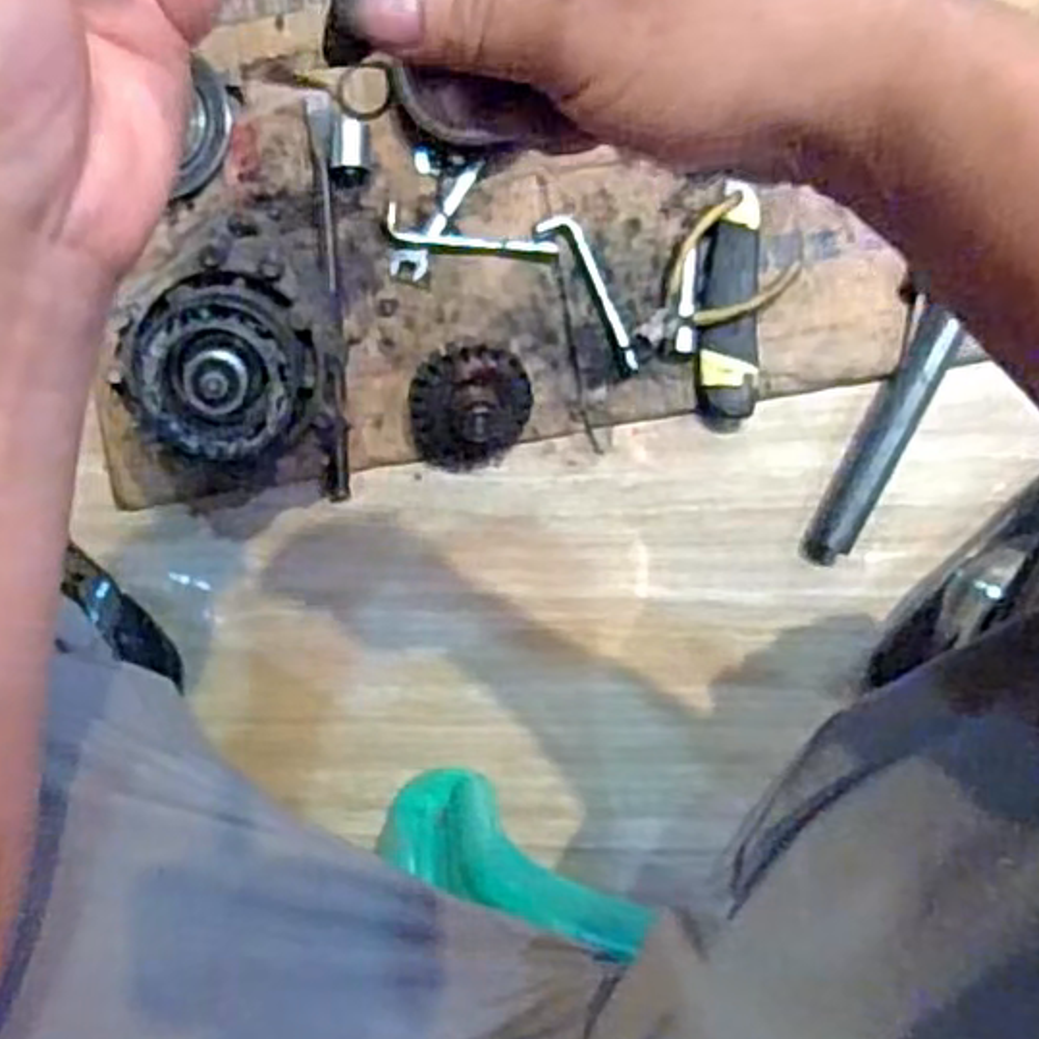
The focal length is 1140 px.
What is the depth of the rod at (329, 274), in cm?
78.7
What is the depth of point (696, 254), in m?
0.736
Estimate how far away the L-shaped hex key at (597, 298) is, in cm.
75.8
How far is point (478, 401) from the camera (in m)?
0.737
